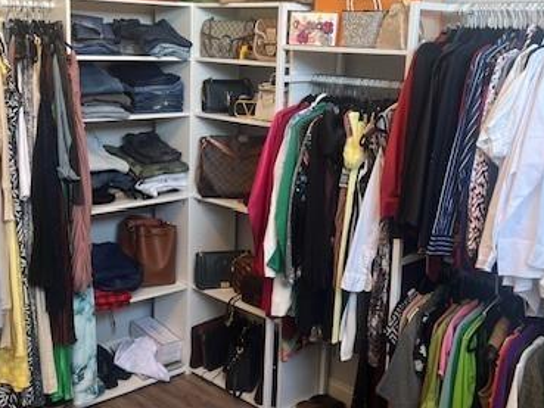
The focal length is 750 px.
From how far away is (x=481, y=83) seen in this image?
7.24 ft

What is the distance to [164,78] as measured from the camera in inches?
129

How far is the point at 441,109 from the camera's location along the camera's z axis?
2.26m

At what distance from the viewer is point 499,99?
212 cm

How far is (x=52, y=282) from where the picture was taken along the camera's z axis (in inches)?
112

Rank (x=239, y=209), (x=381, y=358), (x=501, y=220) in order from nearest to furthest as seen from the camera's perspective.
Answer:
(x=501, y=220) < (x=381, y=358) < (x=239, y=209)

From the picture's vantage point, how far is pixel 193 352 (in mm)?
3628

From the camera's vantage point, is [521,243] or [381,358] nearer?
[521,243]

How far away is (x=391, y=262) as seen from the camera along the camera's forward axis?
2586mm

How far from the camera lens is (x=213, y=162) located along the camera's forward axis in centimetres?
336

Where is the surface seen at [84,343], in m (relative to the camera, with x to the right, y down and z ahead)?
(-0.77, 0.57, 3.12)

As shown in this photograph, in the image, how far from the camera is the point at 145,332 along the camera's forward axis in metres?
3.69

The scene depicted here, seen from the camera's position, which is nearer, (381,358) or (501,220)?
(501,220)

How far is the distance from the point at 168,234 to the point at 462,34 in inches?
65.8

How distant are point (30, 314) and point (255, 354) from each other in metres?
1.02

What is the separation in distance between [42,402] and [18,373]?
8.8 inches

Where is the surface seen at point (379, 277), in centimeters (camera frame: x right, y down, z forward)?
(38, 26, 266)

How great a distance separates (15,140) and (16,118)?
0.26ft

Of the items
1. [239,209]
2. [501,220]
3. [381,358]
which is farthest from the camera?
[239,209]

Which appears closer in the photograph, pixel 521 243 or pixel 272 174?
pixel 521 243

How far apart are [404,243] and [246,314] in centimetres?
121

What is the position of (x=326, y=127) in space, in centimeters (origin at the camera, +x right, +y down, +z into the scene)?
(19, -27, 267)

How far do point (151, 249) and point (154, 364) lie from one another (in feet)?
1.77
